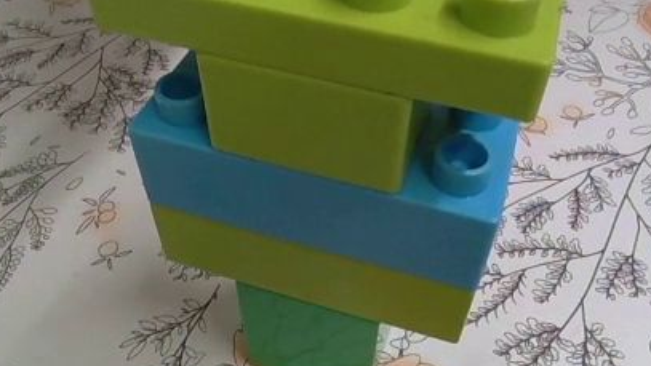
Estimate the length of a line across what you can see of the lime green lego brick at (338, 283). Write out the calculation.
Physical span ~ 6.0 cm
Opposite edges: (158, 233), (465, 318)
Span in the image = sqrt((465 - 158)**2 + (318 - 233)**2) = 319 px
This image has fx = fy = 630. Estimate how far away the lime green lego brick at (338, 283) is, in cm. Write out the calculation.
Depth = focal length * physical span / span in the image = 630 * 6.0 / 319 = 11.8 cm
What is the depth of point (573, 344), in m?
0.166
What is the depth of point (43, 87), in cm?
23.0
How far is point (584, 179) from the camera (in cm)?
20.7
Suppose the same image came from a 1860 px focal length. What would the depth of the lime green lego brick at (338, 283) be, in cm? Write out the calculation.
Depth = focal length * physical span / span in the image = 1860 * 6.0 / 319 = 35.0 cm
